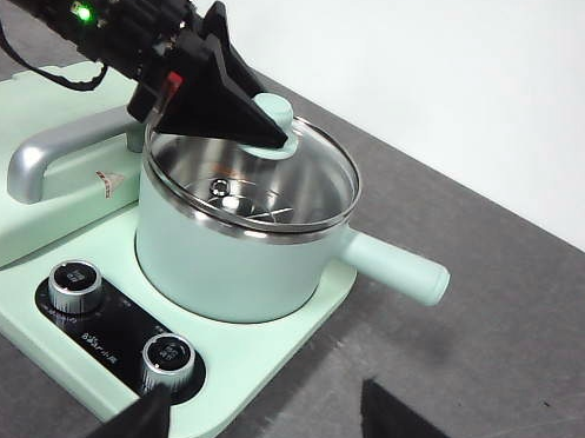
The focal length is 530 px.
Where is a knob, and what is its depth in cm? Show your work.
Position in the image: (75, 291)
Endpoints: (75, 260), (75, 313)
Apparent size = 313 − 260 = 53 px
Physical size ≈ 3.7 cm
Depth = focal length × physical size ÷ apparent size = 530 × 3.7 ÷ 53 = 37.0 cm
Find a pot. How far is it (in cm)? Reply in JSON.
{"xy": [244, 224], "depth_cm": 32.6}
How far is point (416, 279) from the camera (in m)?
0.38
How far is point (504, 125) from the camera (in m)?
0.67
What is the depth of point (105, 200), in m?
0.42
